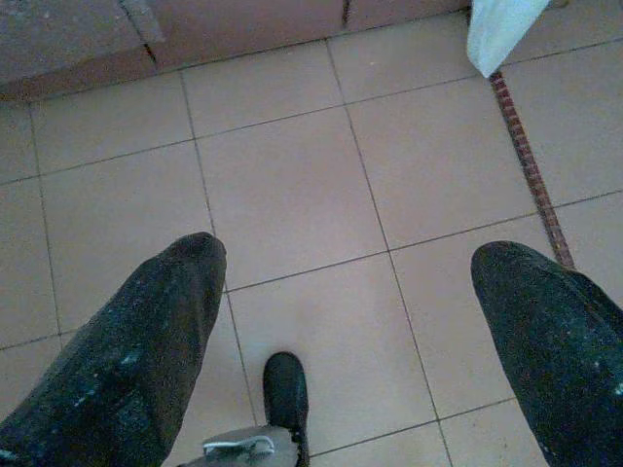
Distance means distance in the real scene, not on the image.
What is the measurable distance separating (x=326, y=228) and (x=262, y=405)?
0.320 meters

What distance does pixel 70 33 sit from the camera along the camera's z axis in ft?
1.937

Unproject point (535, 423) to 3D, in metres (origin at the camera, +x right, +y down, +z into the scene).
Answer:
(0.045, 0.039, 0.076)

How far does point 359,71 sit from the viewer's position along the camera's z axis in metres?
0.770

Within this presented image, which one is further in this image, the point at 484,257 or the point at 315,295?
the point at 315,295

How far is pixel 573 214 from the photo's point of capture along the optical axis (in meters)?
0.737

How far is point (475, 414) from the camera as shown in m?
0.650

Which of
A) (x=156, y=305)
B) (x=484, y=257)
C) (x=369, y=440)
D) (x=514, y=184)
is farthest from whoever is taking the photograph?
(x=514, y=184)

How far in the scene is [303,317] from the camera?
0.673m

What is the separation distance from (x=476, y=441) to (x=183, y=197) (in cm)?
65.8

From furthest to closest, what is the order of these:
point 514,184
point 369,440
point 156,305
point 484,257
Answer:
point 514,184, point 369,440, point 484,257, point 156,305

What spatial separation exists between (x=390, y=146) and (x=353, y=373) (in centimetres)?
41.8

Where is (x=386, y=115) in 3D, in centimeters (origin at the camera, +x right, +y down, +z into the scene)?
(15.1, -21.6, 75.4)

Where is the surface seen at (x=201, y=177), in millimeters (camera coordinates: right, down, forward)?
(-197, -90, 718)

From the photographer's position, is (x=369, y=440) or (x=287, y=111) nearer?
(x=369, y=440)

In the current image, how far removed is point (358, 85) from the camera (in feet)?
2.508

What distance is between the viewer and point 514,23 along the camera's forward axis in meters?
0.620

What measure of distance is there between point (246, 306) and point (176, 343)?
0.620 meters

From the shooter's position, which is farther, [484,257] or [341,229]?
[341,229]

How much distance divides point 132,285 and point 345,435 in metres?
0.664

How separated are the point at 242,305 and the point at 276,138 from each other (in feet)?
1.033

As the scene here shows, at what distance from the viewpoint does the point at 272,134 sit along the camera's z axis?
0.739 metres

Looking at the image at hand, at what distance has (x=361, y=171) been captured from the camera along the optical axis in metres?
0.730
